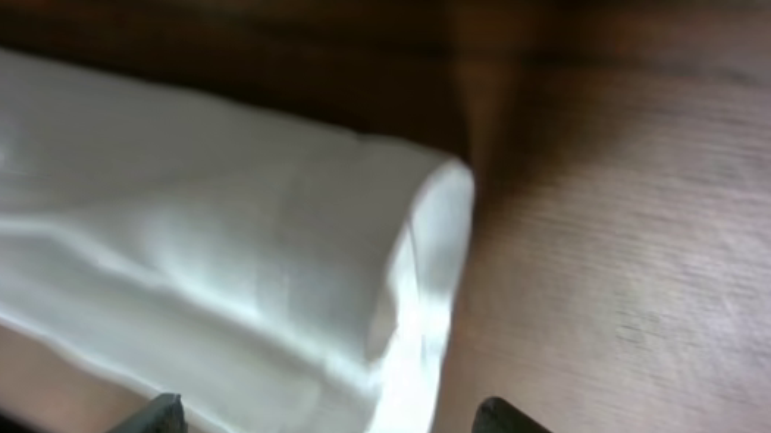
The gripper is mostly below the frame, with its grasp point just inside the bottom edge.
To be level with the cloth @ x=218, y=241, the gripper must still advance two centimetres.
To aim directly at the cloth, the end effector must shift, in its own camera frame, up.
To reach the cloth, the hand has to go left.
